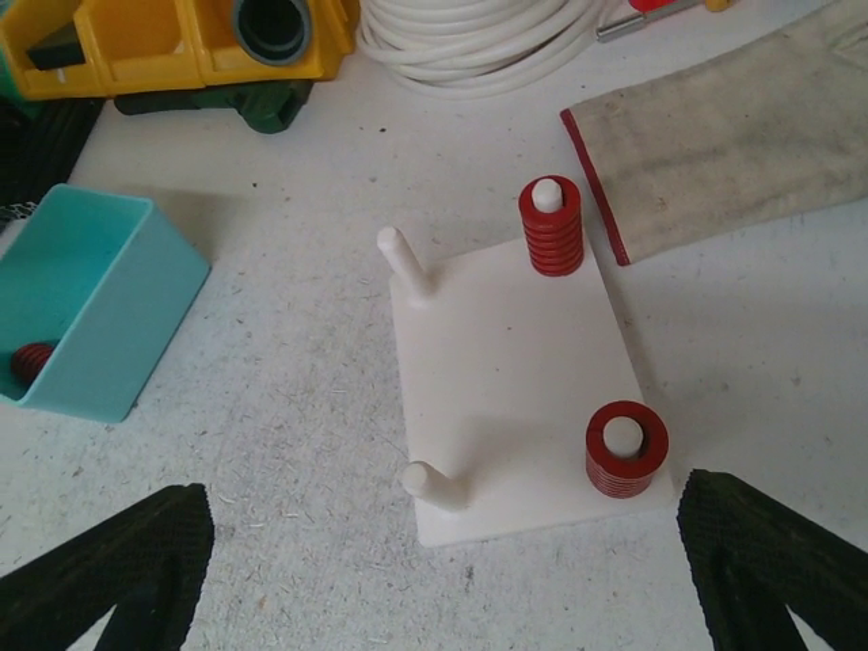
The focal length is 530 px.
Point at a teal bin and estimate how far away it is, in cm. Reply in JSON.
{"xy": [101, 315], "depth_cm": 31.5}
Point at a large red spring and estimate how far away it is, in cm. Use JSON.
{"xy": [552, 227], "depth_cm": 25.4}
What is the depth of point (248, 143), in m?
0.451
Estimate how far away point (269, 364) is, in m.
0.342
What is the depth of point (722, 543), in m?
0.080
